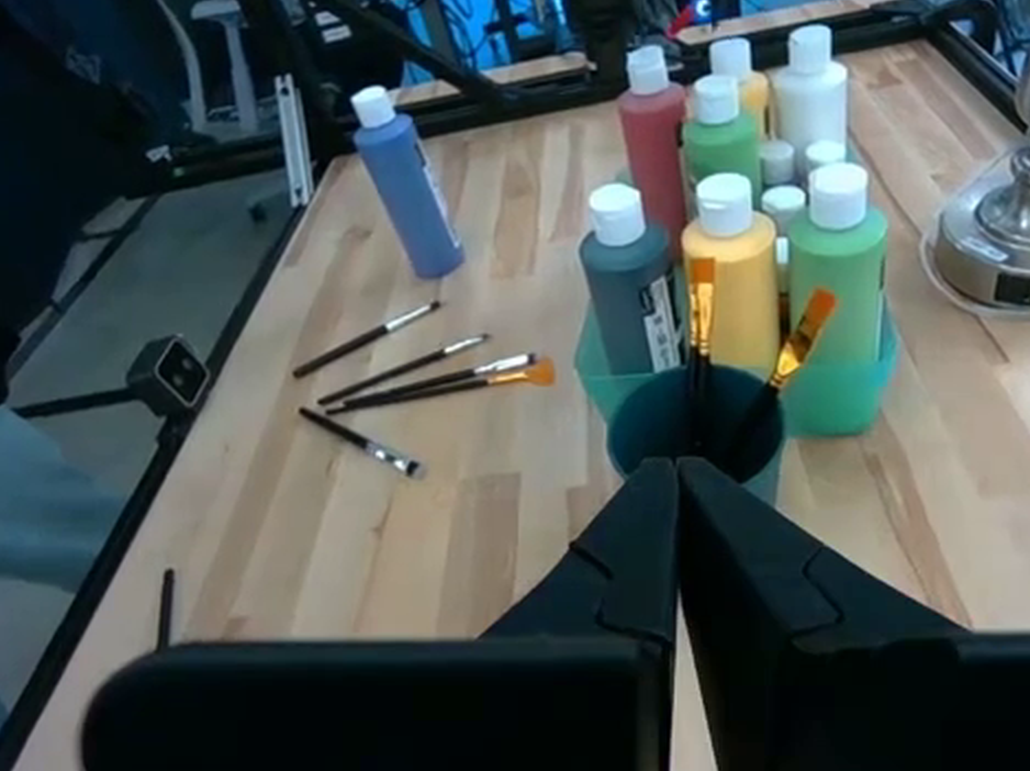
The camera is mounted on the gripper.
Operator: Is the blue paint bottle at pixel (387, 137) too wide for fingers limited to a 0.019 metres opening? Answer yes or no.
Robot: Yes.
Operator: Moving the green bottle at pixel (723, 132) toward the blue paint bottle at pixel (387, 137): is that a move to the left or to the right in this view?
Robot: Left.
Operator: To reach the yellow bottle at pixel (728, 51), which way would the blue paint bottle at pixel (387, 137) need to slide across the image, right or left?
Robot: Right.
